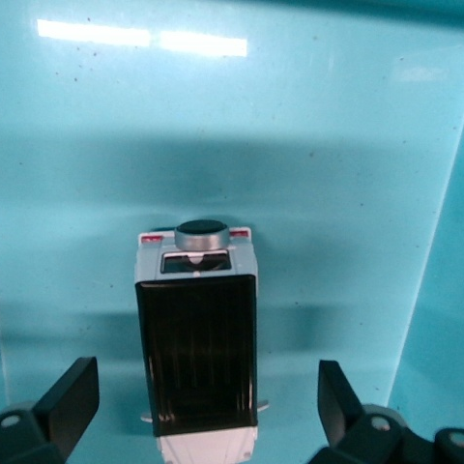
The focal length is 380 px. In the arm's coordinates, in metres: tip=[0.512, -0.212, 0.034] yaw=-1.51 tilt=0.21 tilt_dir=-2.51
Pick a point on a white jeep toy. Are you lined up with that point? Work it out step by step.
White jeep toy: pixel (199, 337)
Spot straight below the gripper: (211, 369)
Gap right in the picture ≈ -0.005 m
Gap up in the picture ≈ 0.026 m
Picture right, in the arm's axes = (cos(yaw), sin(yaw)) = (cos(-1.51), sin(-1.51)) = (0.061, -0.998)
Picture up, in the arm's axes = (-sin(yaw), cos(yaw)) = (0.998, 0.061)
Move = gap right × picture right + gap up × picture up = -0.005 × (0.061, -0.998) + 0.026 × (0.998, 0.061) = (0.026, 0.007) m
Target = tip + move = (0.512, -0.212) + (0.026, 0.007) = (0.538, -0.205) m
Length of the move = √(0.026² + 0.007²) = 0.027 m
Lined up (within 0.02 m)? 0.027 ≥ 0.02, so no
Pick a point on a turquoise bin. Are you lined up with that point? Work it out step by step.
Turquoise bin: pixel (215, 126)
Spot straight below the gripper: (211, 369)
Gap right in the picture ≈ 0.006 m
Gap up in the picture ≈ 0.102 m
Picture right, in the arm's axes = (cos(yaw), sin(yaw)) = (cos(-1.51), sin(-1.51)) = (0.061, -0.998)
Picture up, in the arm's axes = (-sin(yaw), cos(yaw)) = (0.998, 0.061)
Move = gap right × picture right + gap up × picture up = 0.006 × (0.061, -0.998) + 0.102 × (0.998, 0.061) = (0.102, 0.000) m
Target = tip + move = (0.512, -0.212) + (0.102, 0.000) = (0.614, -0.212) m
Length of the move = √(0.102² + 0.000²) = 0.102 m
Lined up (within 0.02 m)? 0.102 ≥ 0.02, so no
